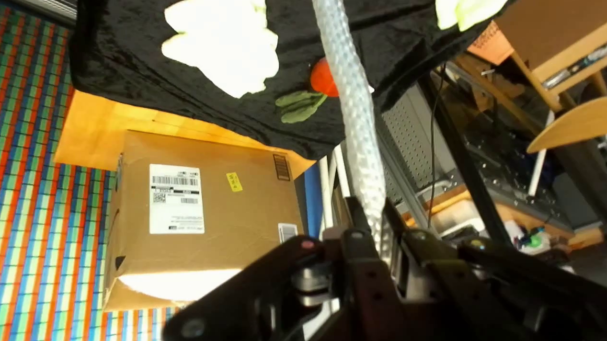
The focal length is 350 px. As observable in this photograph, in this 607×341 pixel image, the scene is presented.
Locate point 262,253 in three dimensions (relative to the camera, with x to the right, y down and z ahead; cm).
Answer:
(-8.9, 18.0, 76.1)

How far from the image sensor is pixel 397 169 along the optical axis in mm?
1388

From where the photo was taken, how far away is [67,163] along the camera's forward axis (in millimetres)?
811

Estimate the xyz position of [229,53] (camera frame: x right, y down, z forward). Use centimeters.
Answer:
(-12.2, -19.4, 58.3)

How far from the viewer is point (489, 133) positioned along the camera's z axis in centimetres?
214.9

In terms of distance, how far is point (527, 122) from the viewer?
67.12 inches

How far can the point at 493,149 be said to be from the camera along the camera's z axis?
2.01 m

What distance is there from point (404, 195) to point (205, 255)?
0.87 m

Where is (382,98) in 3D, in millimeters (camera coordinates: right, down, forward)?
(183, -167, 817)

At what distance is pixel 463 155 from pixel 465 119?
1.50 m

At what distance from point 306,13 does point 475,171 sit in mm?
393

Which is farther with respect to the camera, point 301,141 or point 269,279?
point 301,141

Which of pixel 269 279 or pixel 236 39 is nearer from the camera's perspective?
pixel 269 279

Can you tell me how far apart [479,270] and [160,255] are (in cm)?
63.4

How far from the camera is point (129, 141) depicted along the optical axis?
0.74 meters

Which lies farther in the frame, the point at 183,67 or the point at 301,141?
the point at 301,141

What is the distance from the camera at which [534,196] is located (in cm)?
223.1

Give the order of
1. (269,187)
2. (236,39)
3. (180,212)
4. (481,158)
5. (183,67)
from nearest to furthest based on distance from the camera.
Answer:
(236,39), (183,67), (180,212), (269,187), (481,158)

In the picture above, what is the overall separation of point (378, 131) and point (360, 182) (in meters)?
1.53

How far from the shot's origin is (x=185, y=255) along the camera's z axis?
0.67 metres

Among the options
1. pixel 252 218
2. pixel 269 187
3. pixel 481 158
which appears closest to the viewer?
pixel 252 218

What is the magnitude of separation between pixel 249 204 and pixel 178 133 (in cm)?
22.6

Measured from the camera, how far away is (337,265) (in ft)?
0.39
